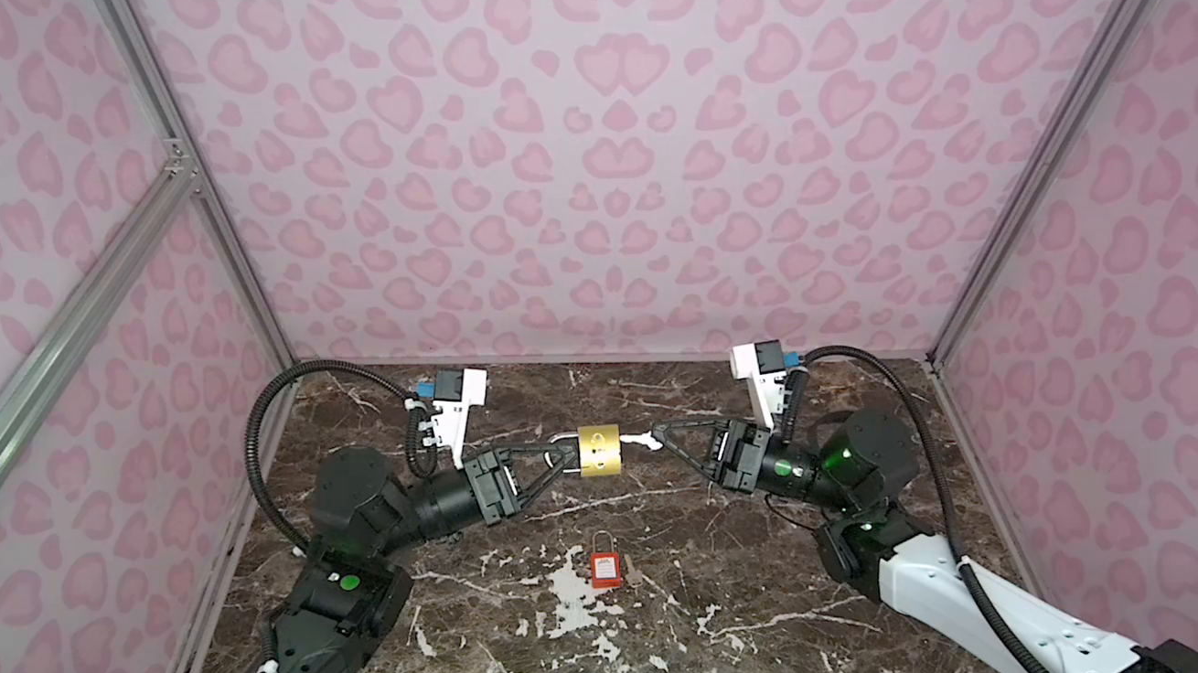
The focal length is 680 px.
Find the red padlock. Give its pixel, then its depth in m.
(608, 569), 0.949 m
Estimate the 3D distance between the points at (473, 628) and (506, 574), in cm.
8.7
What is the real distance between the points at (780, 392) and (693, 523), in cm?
39.1
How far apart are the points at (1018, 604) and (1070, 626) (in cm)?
3.4
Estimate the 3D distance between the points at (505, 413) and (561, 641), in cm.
40.7
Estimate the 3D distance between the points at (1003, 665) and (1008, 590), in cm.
5.6
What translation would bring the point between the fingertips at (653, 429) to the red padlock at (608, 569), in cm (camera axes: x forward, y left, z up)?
27.2, 3.3, -19.9
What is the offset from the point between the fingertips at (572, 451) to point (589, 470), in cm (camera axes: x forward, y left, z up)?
-0.2, -1.5, -1.8
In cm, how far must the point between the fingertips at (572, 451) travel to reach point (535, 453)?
3.8
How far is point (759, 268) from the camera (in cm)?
112.6
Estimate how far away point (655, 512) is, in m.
1.03
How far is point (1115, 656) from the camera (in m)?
0.46
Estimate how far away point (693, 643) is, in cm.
90.2
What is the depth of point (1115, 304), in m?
0.88
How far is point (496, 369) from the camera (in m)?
1.22
